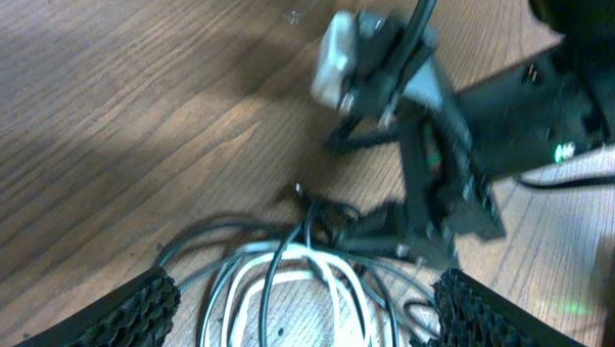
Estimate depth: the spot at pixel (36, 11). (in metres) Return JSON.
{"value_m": 0.232}
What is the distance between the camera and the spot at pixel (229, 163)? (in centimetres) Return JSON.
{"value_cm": 24.5}
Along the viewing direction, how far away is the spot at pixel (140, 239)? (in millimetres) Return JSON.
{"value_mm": 212}
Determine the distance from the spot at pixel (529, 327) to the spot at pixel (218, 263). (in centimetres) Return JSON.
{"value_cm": 19.3}
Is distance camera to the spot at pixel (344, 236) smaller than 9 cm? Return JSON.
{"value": false}
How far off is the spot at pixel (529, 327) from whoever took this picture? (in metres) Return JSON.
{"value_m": 0.063}
